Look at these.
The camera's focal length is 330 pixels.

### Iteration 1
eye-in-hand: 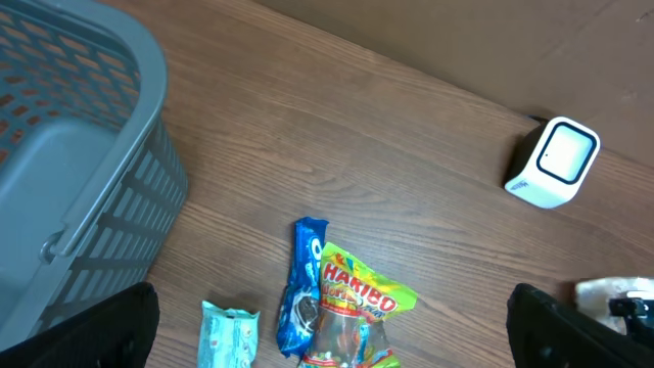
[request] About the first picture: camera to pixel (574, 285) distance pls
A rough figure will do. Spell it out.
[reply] fifty-three centimetres

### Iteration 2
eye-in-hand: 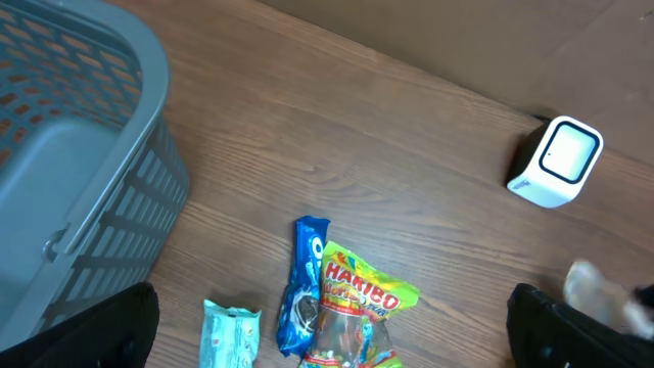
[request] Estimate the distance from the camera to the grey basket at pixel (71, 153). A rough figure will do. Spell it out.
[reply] forty-eight centimetres
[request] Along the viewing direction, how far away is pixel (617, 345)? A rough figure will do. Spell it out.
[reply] six centimetres
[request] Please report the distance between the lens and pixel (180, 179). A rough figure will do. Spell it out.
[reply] forty-one centimetres

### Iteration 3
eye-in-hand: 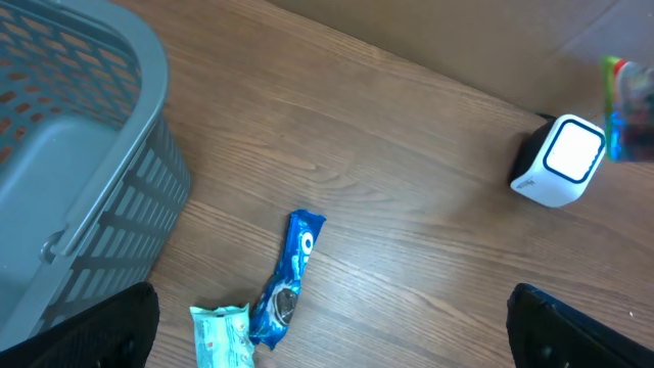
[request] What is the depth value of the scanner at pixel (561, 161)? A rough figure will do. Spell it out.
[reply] fifty centimetres
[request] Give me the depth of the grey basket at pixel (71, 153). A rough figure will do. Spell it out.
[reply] forty-seven centimetres
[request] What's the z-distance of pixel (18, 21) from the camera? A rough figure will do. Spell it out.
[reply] twenty-nine centimetres

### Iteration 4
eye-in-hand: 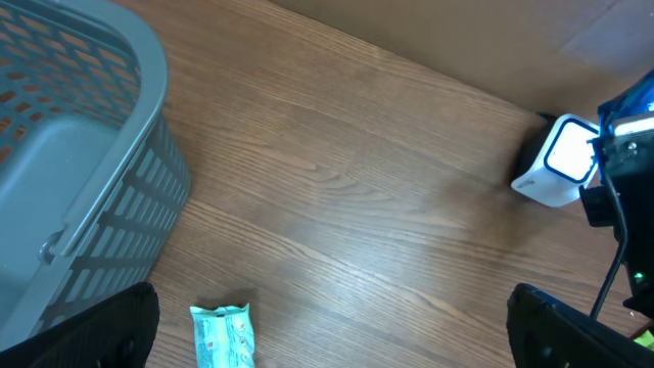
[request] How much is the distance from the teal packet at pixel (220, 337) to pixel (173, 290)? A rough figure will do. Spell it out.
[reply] ten centimetres
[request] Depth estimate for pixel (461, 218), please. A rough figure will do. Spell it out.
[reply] fifty-three centimetres

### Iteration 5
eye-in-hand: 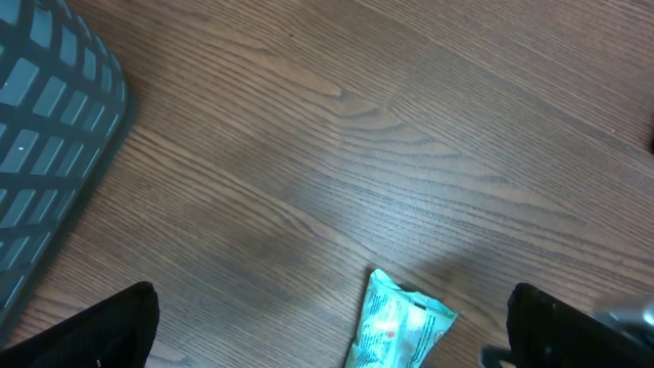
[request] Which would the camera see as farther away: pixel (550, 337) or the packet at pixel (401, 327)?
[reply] the packet at pixel (401, 327)
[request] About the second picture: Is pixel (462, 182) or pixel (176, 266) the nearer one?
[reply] pixel (176, 266)
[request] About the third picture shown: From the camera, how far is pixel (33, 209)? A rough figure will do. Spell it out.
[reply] forty-four centimetres
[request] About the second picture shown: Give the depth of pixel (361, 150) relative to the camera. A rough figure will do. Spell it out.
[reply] fifty-five centimetres
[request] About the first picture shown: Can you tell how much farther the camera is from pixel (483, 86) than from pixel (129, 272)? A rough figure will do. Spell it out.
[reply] twenty-three centimetres
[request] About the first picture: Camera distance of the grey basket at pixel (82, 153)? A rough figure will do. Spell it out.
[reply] forty-eight centimetres
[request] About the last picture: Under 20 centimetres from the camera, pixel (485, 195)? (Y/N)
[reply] N
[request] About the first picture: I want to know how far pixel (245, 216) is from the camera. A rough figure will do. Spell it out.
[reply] fifty centimetres
